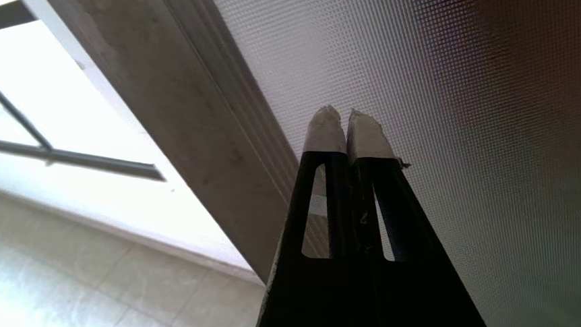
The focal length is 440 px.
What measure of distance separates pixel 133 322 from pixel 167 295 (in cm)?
17.3

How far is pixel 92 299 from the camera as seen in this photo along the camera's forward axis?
2143mm

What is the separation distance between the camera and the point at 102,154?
1.737 metres

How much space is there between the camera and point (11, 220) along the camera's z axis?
2.880 m

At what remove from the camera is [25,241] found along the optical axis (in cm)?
268.5

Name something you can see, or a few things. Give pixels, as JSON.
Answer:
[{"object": "door", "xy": [515, 65]}]

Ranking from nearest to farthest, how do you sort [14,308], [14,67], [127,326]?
[14,67], [127,326], [14,308]

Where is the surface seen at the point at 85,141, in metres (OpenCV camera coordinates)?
(-0.790, -0.088, 1.726)

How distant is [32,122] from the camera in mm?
1848

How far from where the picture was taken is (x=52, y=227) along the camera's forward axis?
2680 mm

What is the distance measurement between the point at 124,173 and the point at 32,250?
1347mm

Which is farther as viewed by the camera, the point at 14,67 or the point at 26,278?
the point at 26,278

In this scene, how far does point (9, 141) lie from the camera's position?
83.65 inches

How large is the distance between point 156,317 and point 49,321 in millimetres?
632

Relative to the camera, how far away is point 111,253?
2.327 m

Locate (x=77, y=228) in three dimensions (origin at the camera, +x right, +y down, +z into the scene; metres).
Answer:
(-1.213, 0.366, 2.574)

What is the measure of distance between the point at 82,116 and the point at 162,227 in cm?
59.7

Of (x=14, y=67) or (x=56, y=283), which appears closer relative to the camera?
(x=14, y=67)
